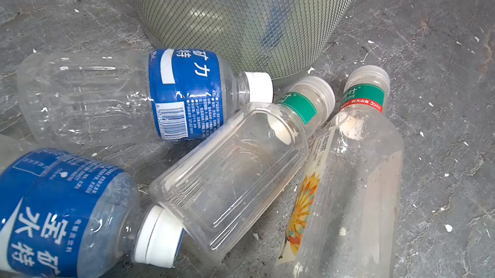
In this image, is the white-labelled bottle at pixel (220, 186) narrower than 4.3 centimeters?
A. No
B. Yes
A
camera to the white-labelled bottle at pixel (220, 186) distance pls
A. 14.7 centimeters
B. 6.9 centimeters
A
